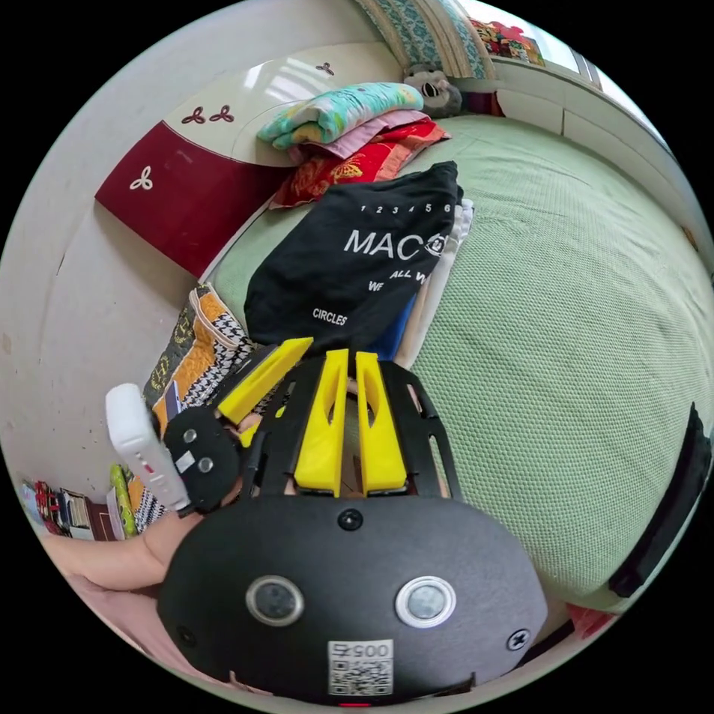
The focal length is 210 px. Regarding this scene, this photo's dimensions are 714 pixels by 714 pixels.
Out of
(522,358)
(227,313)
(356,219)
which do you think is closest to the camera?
(522,358)

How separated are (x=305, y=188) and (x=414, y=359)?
2.030 ft

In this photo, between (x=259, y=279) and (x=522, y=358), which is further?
(x=259, y=279)

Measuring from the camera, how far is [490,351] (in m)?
0.249

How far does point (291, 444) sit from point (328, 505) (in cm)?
2.8

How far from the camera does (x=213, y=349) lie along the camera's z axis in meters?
0.459

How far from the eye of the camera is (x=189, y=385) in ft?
1.542

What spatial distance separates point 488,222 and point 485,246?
0.075 metres

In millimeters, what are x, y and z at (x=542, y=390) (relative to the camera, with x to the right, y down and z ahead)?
(240, 43, 207)

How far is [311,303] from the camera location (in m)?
0.272

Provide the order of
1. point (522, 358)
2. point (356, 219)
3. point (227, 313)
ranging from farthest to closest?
point (227, 313) → point (356, 219) → point (522, 358)

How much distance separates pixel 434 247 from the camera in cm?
23.5

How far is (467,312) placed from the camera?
0.273 meters

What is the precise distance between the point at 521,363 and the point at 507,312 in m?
0.076

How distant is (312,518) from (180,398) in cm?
65.8

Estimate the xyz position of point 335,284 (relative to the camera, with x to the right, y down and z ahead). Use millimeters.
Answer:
(-28, -94, 263)

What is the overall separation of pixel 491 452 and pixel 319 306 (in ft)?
0.959

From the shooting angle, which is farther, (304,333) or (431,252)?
(304,333)

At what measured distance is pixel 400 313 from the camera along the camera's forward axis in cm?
24.9

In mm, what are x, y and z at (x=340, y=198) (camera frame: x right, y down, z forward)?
(-28, -262, 290)

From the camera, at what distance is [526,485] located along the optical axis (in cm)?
18.0

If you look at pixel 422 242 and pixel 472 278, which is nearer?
pixel 422 242

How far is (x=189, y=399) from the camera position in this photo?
44.7cm
